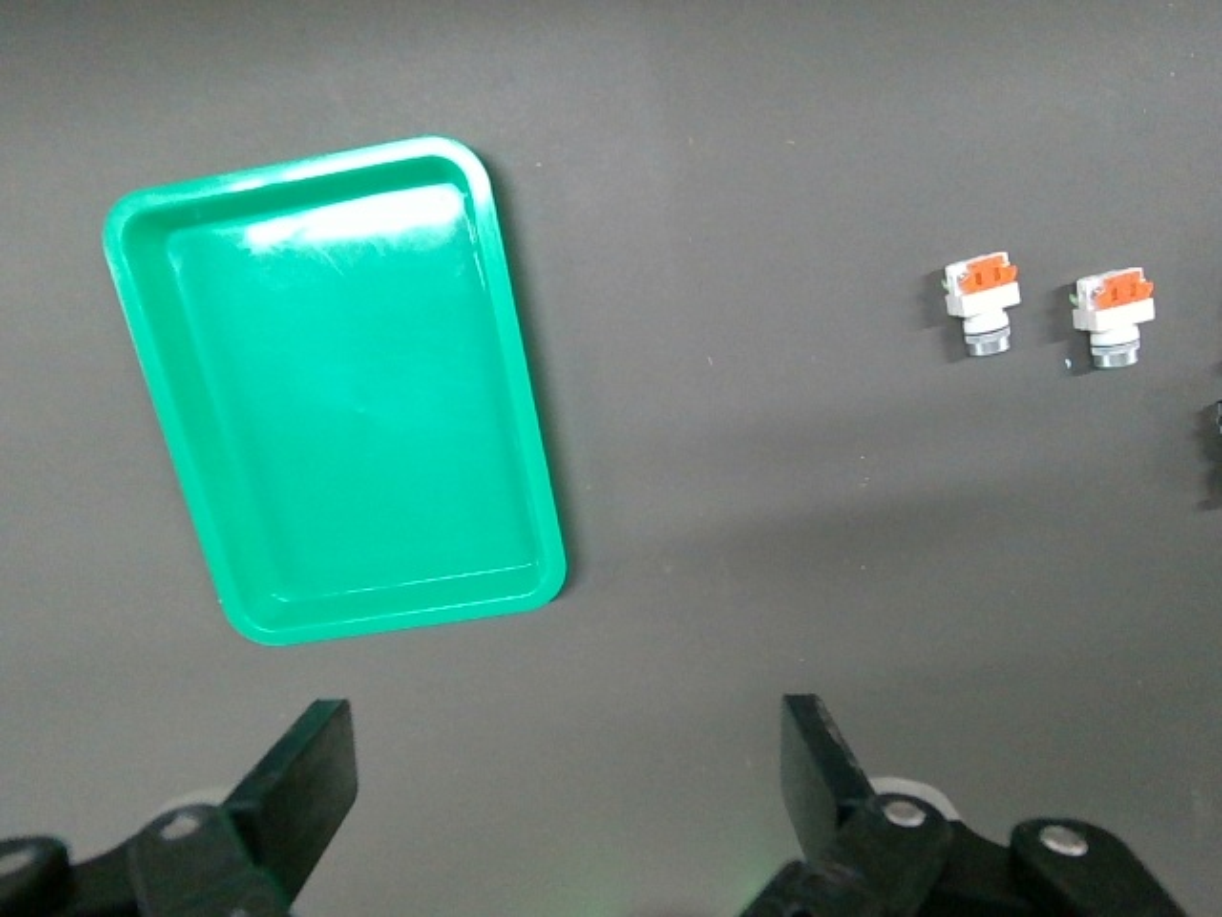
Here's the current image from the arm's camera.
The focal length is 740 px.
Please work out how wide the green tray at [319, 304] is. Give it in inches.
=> Approximately 10.3 in.
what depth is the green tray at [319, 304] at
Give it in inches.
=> It's 20.5 in away.
